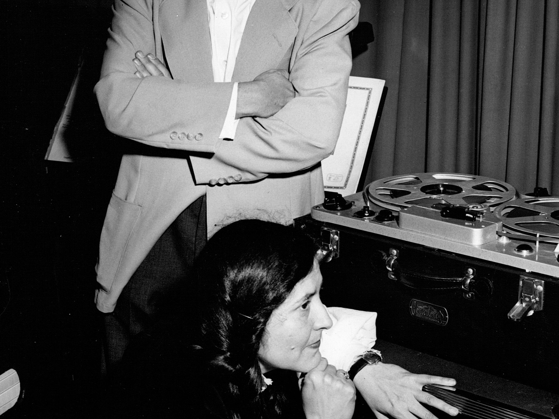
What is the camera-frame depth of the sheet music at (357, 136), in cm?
242.6
